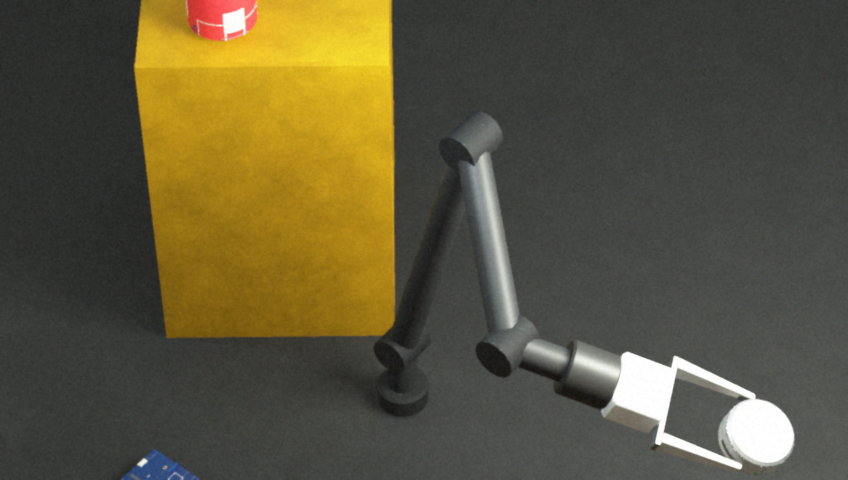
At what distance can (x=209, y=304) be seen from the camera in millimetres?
3497

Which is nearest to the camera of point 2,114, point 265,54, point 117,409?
point 265,54

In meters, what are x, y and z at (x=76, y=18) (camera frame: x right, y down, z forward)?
(-0.537, -0.343, 3.991)

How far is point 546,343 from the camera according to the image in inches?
117.31

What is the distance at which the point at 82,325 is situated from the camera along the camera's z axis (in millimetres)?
3563

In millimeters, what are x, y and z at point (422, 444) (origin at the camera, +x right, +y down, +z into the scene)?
(-2, 271, 3418)

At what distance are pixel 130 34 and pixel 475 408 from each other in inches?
35.66

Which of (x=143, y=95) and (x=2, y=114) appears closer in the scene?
(x=143, y=95)

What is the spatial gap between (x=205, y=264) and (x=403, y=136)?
49.2 centimetres

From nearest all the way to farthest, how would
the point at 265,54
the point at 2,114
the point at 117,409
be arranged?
the point at 265,54 → the point at 117,409 → the point at 2,114

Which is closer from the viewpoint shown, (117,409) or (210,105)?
(210,105)

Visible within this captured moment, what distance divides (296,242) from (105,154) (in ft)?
1.645

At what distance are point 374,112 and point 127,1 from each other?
0.904m

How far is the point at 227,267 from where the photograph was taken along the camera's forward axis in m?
3.443

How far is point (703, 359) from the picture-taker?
351.5cm

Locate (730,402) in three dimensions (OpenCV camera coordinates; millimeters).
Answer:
(411, 218, 3464)

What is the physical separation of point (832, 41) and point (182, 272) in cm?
112.5

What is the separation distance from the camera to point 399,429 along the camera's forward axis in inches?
135.24

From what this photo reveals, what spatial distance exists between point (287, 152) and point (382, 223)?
17.9 centimetres

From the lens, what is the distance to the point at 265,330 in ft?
11.606

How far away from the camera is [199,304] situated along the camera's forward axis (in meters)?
3.497

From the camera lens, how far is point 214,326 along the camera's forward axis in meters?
3.530

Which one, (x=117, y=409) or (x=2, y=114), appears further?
(x=2, y=114)
